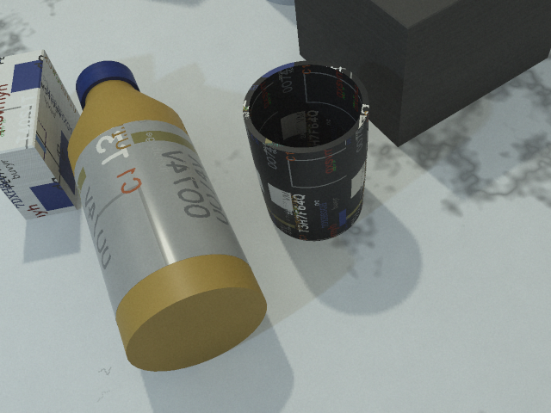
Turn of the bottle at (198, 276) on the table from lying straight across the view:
67 deg
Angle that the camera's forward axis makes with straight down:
35 deg
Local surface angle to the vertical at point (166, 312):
1 deg
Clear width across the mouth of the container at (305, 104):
4 cm
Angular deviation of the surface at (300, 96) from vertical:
1 deg
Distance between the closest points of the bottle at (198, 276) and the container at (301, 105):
2 cm
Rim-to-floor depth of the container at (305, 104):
6 cm
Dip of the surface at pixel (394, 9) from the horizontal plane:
1 deg
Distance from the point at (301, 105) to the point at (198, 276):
10 cm
